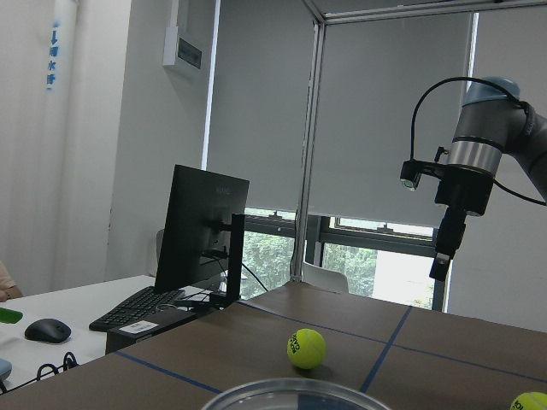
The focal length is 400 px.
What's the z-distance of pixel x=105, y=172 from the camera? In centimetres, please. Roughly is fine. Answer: 217 centimetres.
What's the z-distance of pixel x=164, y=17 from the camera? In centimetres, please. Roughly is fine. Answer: 238 centimetres.
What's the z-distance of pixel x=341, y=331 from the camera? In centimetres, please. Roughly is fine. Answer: 91 centimetres.
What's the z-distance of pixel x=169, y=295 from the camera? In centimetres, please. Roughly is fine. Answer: 135 centimetres.
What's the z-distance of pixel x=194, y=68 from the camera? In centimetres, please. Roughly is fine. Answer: 264 centimetres.
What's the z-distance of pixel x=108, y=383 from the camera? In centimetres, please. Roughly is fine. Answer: 58 centimetres.
